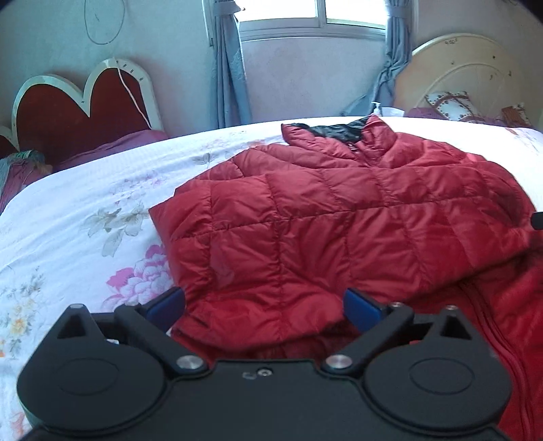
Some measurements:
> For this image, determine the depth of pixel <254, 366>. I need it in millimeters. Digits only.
60
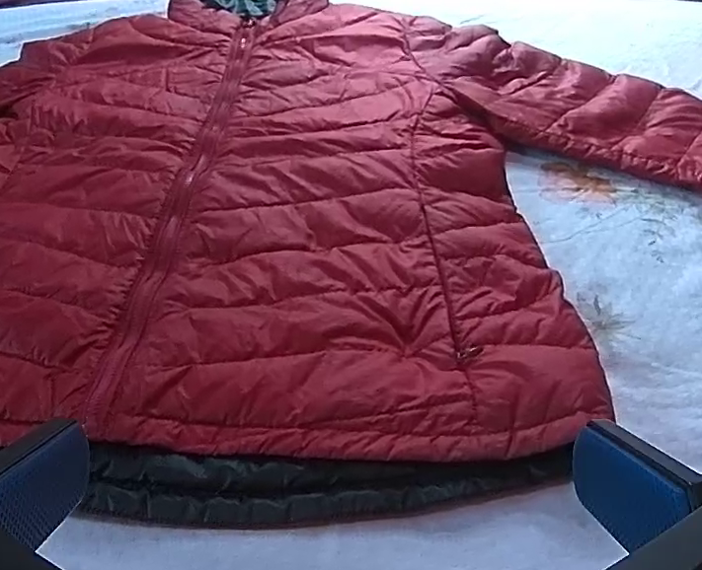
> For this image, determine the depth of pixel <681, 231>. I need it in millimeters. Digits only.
466
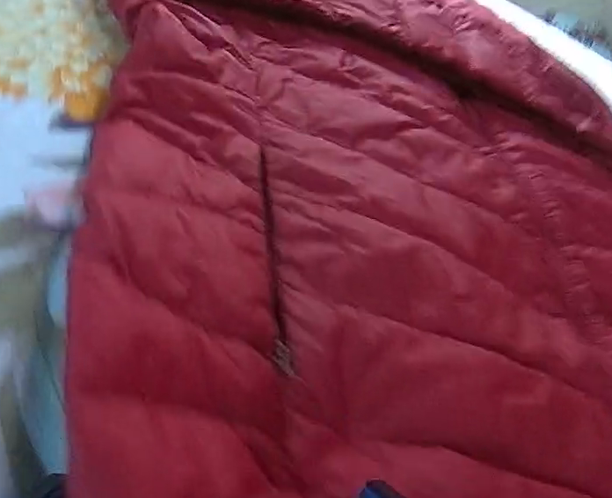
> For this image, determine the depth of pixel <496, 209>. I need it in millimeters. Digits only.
265
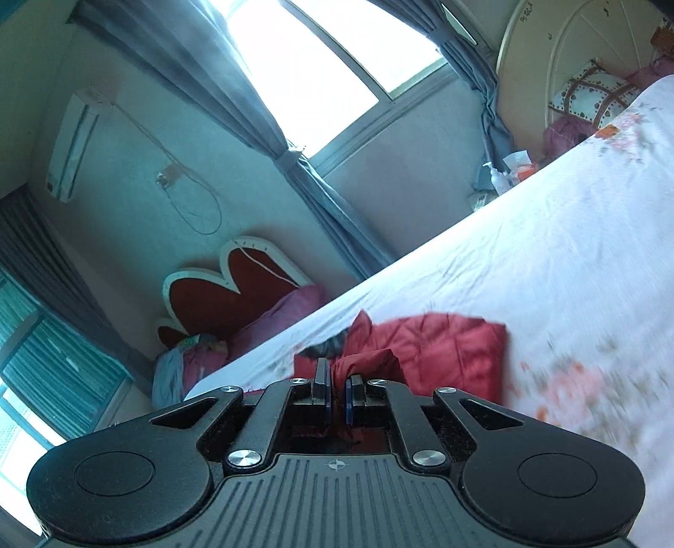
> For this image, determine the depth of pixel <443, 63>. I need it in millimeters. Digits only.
1011
